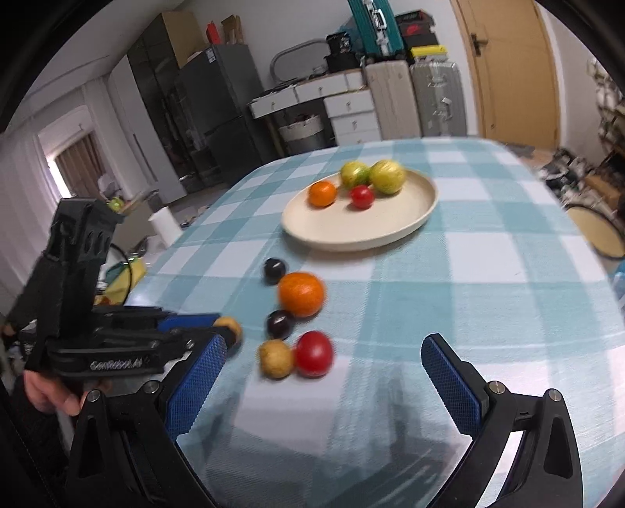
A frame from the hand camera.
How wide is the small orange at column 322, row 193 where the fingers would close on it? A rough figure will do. 39 mm
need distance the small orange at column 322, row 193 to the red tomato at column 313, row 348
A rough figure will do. 228 mm
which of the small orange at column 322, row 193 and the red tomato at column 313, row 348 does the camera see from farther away the small orange
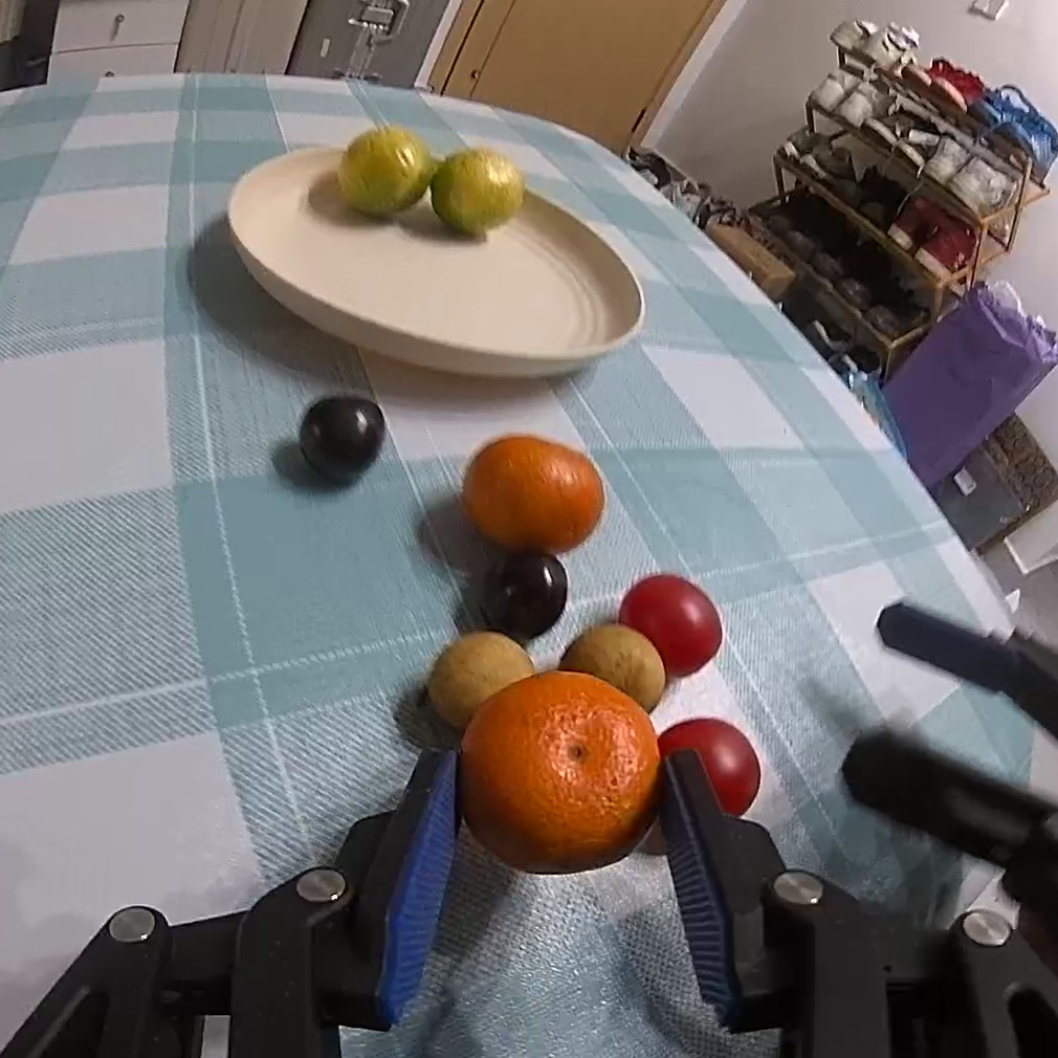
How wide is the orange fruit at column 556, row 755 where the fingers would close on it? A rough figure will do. 37 mm
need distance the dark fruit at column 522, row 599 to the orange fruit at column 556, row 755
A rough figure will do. 61 mm
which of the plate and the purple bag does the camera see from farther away the purple bag
